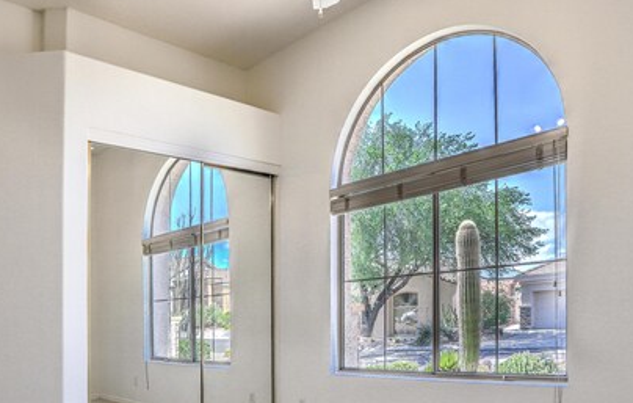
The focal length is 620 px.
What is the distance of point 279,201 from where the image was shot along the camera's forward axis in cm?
501

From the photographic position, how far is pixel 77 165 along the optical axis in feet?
11.6

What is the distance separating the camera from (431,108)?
4.40 m

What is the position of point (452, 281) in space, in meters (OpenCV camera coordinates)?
(0.90, 0.54, 4.16)

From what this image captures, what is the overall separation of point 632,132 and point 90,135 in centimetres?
306

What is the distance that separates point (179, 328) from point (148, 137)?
130cm

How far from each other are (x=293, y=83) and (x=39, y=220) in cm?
239

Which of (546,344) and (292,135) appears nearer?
(546,344)

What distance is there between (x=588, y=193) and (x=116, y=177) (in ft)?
9.17

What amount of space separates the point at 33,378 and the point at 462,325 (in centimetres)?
264

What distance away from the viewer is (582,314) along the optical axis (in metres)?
3.53

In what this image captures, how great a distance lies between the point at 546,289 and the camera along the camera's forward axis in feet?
12.4

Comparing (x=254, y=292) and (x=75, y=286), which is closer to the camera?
(x=75, y=286)

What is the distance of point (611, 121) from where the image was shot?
3545mm

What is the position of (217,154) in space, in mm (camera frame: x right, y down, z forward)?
(-722, -337, 4462)

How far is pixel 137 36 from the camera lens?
4.47 metres

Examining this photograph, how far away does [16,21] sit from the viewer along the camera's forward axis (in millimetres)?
3891

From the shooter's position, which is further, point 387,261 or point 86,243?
point 387,261

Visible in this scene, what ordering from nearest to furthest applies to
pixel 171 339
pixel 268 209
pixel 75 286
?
pixel 75 286 → pixel 171 339 → pixel 268 209

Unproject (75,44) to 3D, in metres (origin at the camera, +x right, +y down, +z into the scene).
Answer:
(-1.57, -1.02, 4.04)

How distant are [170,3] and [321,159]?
1562 mm

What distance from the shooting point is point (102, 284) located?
3671 mm

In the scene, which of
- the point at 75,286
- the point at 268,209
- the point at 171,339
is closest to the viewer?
the point at 75,286
